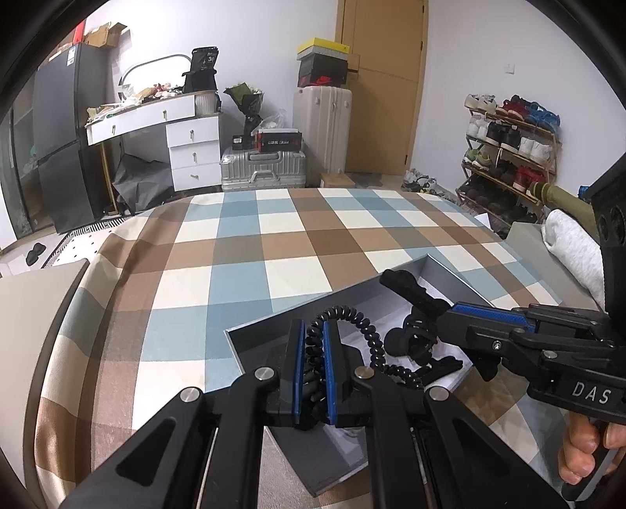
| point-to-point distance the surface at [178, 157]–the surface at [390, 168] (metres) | 1.84 |
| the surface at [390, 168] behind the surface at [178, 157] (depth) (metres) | 0.89 |
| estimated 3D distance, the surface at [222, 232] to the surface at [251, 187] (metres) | 1.01 |
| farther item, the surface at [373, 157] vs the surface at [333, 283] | surface at [373, 157] |
